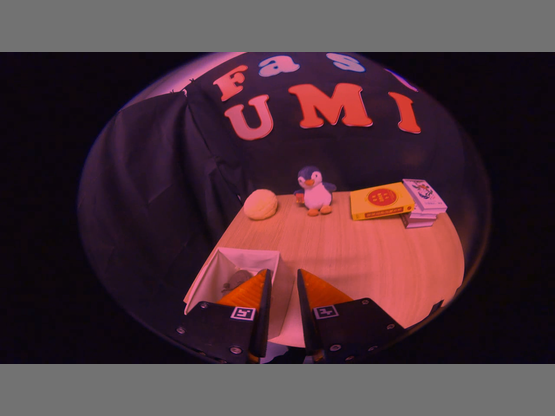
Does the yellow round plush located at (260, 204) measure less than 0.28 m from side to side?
Yes
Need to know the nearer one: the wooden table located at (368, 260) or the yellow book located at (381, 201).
The wooden table
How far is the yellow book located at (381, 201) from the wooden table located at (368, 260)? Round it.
0.28 m
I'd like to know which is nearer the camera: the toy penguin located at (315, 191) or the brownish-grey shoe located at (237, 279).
The brownish-grey shoe
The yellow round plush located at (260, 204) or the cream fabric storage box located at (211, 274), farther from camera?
The yellow round plush
